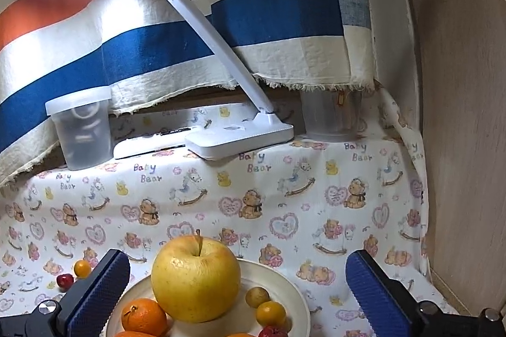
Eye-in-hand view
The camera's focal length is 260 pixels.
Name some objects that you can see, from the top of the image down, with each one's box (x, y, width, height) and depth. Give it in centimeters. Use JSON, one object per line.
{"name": "clear plastic container", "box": [45, 86, 67, 84], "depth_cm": 30.1}
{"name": "clear plastic container", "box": [300, 90, 61, 52], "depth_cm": 31.2}
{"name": "yellow apple", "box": [151, 231, 90, 92], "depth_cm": 21.0}
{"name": "small yellow fruit", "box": [73, 259, 19, 20], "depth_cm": 30.1}
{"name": "small red fruit", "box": [56, 273, 19, 19], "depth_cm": 27.6}
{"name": "small yellow fruit", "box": [245, 287, 26, 21], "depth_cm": 24.4}
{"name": "small yellow fruit", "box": [256, 301, 31, 26], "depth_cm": 21.5}

